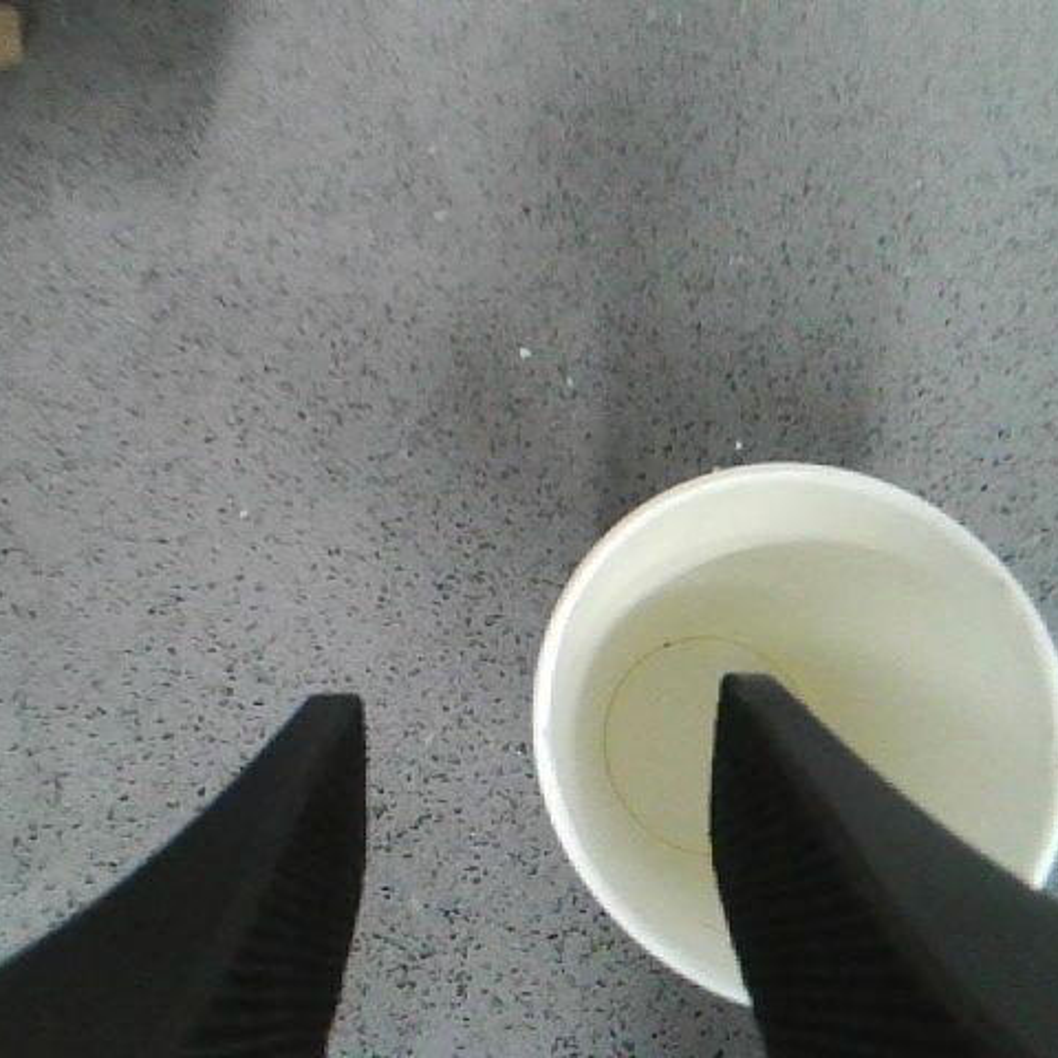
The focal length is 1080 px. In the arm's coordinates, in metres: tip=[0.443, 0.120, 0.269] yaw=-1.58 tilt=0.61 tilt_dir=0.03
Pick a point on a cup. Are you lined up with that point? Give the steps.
Cup: pixel (818, 578)
Where the gripper would land, going straight down: (546, 743)
Error right in the picture ~ 0.054 m
Error up in the picture ~ 0.032 m
Picture right, in the arm's axes = (cos(yaw), sin(yaw)) = (cos(-1.58), sin(-1.58)) = (-0.009, -1.000)
Picture up, in the arm's axes = (-sin(yaw), cos(yaw)) = (1.000, -0.009)
Move = error right * picture right + error up * picture up = 0.054 * (-0.009, -1.000) + 0.032 * (1.000, -0.009) = (0.032, -0.054) m
Target = tip + move = (0.443, 0.120) + (0.032, -0.054) = (0.475, 0.066) m
Distance to move = sqrt(0.032**2 + (-0.054)**2) = 0.063 m
Lined up (within 0.02 m)? 0.063 >= 0.02, so no
